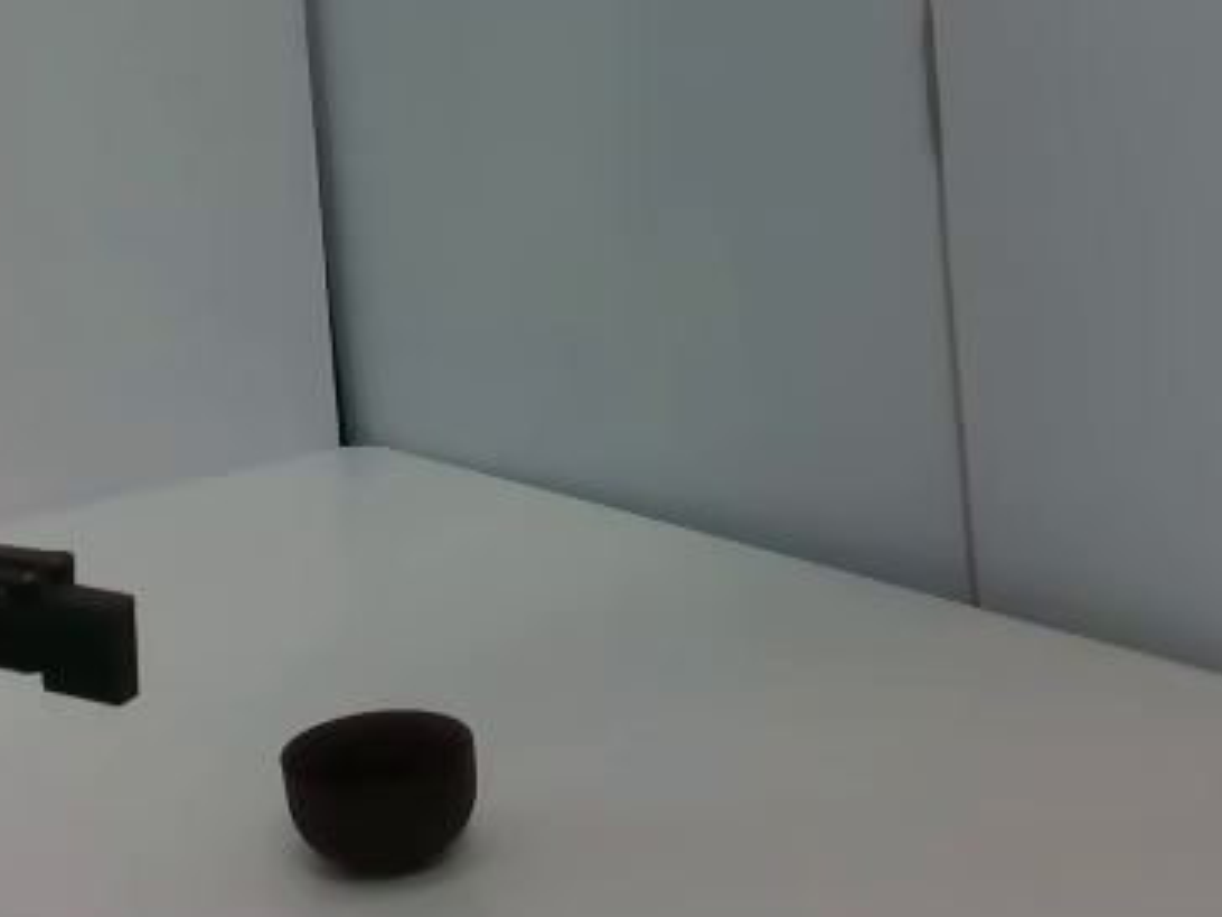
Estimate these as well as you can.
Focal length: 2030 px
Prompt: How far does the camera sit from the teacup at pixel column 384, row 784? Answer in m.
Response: 0.513 m

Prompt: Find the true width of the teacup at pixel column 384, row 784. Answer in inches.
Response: 1.9 in

